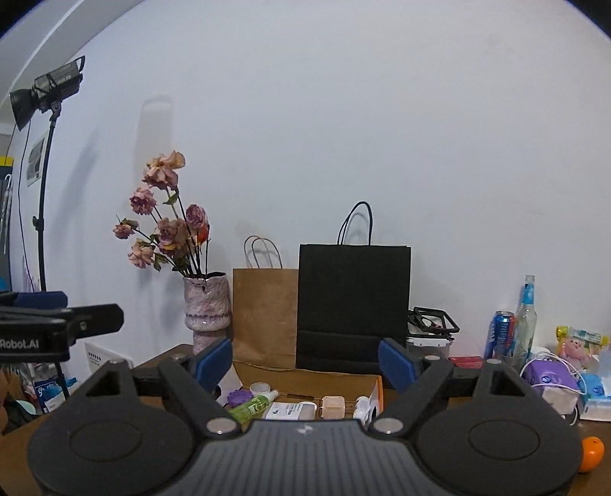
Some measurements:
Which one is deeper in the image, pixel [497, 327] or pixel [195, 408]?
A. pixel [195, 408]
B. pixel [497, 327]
B
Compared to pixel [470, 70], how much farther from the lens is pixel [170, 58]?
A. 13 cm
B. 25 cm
B
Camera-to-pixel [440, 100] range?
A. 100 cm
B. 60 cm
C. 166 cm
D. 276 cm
B
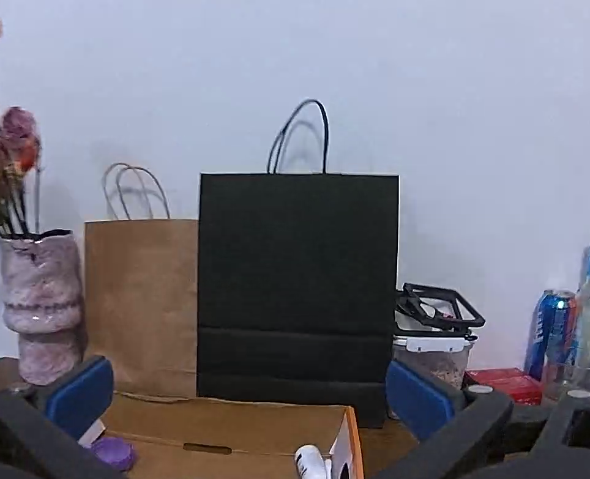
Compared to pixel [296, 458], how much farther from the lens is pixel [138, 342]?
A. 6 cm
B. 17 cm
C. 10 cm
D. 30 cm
B
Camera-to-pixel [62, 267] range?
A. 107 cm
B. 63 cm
B
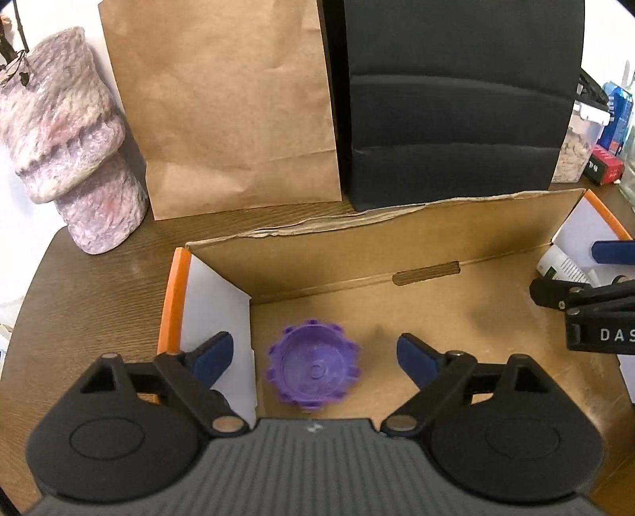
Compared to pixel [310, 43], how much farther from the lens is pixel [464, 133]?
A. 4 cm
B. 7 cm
A
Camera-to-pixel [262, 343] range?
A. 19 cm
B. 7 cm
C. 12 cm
A
